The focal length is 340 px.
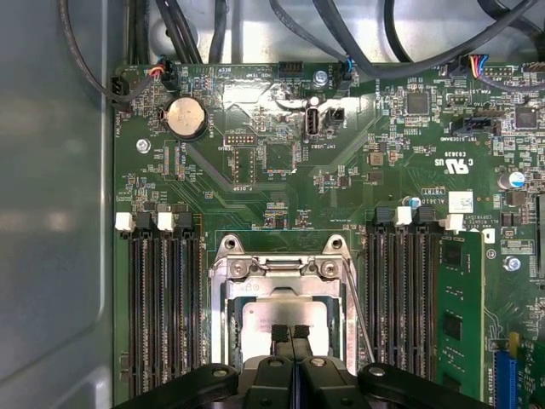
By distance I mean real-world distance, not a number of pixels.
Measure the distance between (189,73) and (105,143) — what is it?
58 mm

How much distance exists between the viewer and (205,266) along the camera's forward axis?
17.7cm

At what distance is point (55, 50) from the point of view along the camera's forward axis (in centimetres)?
13.7

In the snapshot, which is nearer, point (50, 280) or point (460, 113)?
point (50, 280)

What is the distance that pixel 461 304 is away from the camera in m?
0.153

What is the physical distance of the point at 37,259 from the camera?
125 mm

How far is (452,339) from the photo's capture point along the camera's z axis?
15.8cm

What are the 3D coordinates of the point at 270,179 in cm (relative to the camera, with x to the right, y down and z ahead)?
(0.0, -1.5, 17.9)

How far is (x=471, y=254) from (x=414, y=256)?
0.030 m

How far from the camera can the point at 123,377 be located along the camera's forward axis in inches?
6.93

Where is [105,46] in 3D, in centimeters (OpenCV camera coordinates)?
(-8.6, -8.4, 17.4)

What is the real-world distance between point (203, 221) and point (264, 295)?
0.164 ft

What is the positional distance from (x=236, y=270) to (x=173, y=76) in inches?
4.07

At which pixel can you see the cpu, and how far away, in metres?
(280, 308), 0.169 metres

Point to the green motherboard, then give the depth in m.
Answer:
(256, 170), 0.179 m

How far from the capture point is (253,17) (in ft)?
0.638

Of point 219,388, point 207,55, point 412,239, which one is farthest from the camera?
point 207,55

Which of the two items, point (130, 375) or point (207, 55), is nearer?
point (130, 375)

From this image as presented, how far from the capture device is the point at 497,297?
0.176 m
